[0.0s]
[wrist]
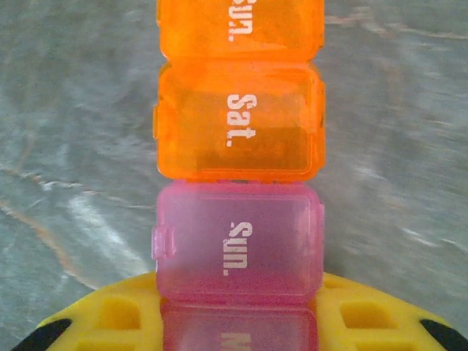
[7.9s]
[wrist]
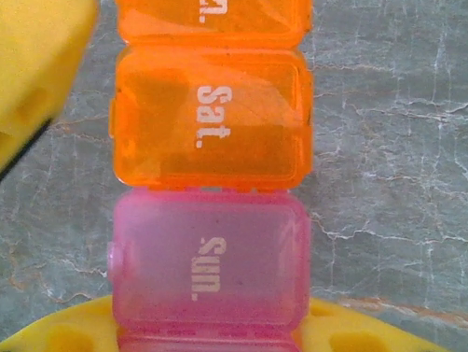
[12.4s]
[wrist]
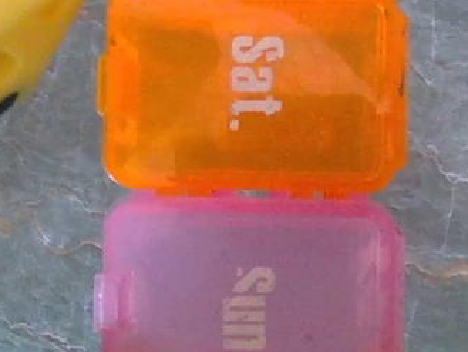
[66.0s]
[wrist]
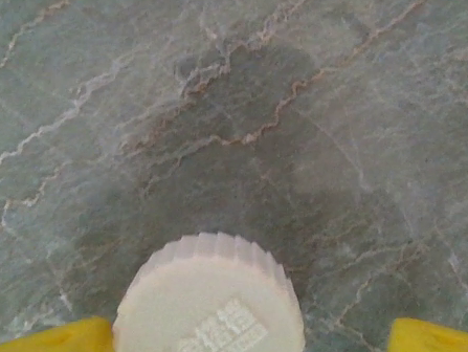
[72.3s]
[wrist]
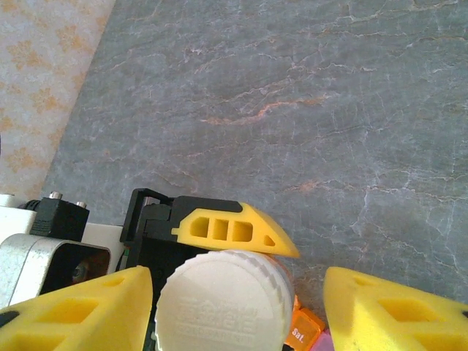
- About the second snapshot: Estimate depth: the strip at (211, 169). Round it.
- 0.07 m
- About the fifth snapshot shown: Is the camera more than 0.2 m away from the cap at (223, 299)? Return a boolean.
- false
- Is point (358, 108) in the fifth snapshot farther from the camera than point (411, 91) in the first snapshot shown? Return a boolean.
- true
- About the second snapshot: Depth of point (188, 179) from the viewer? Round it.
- 0.07 m
